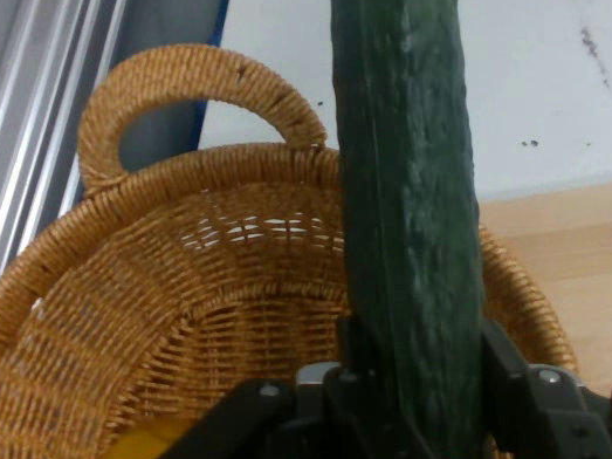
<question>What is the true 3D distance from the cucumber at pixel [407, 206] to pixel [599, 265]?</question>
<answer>20.1 centimetres.</answer>
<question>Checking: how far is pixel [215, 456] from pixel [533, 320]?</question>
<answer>16.1 centimetres.</answer>
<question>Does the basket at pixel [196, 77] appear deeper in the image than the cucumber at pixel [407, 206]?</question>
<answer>Yes.</answer>
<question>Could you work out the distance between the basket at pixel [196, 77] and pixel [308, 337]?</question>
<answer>13.4 centimetres.</answer>
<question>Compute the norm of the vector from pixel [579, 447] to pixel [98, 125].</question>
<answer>23.5 centimetres.</answer>
